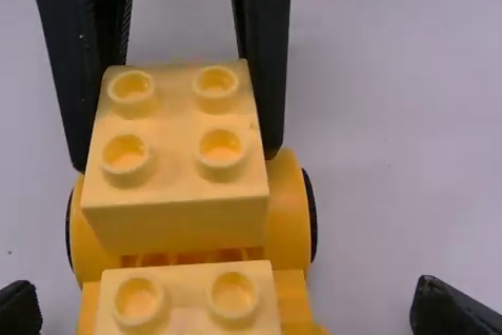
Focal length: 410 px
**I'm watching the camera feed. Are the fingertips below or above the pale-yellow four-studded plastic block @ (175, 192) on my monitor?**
below

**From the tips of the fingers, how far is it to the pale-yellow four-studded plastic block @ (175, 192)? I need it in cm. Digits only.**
4

